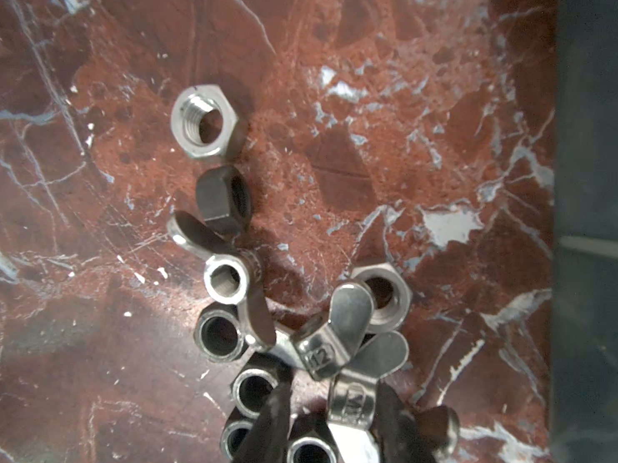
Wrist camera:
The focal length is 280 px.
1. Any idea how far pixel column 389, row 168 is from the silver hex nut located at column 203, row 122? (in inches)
Best guess: 3.0 in.
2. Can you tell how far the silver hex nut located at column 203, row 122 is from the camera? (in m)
It's 0.118 m away.
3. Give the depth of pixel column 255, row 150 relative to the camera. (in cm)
Close to 11.6 cm.
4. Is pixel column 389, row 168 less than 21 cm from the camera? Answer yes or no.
yes
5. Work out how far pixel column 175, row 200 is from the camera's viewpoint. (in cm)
Around 12.4 cm.
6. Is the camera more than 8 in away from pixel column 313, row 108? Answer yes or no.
no
